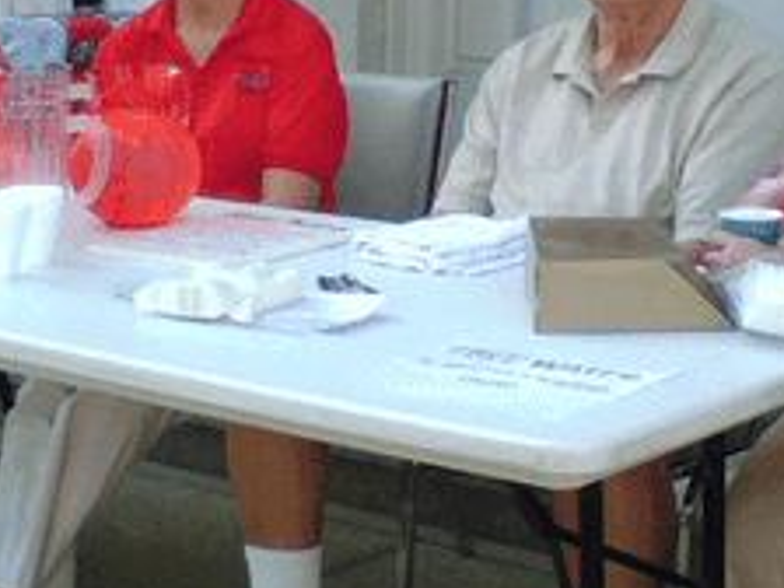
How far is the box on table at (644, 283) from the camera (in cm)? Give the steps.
Endpoints: (534, 321), (734, 322)
Actual size ≈ 23.9 cm
Apparent size = sqrt((734 - 534)^2 + (322 - 321)^2) = 200 px
Focal length ≈ 2240 px
Depth = focal length * actual size / apparent size = 2240 * 23.9 / 200 = 267.7 cm
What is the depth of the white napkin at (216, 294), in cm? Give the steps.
Endpoints: (135, 292), (297, 296)
Actual size ≈ 19.5 cm
Apparent size = sqrt((297 - 135)^2 + (296 - 292)^2) = 162 px
Depth = focal length * actual size / apparent size = 2240 * 19.5 / 162 = 269.6 cm
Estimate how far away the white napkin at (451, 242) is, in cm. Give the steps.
Endpoints: (349, 245), (531, 245)
Actual size ≈ 25.0 cm
Apparent size = 531 - 349 = 182 px
Depth = focal length * actual size / apparent size = 2240 * 25.0 / 182 = 307.7 cm
